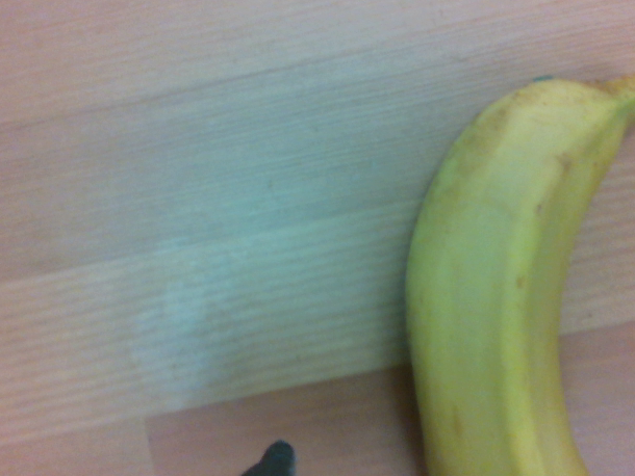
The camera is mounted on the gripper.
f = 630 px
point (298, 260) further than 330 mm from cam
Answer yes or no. No.
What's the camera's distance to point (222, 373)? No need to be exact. 159 mm.
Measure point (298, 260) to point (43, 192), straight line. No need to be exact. 66 mm.
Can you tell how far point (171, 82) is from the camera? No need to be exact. 163 mm.
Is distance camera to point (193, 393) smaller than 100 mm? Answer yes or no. No.
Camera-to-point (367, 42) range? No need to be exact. 164 mm.
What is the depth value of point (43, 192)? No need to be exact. 160 mm.
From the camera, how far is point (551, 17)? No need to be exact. 164 mm.
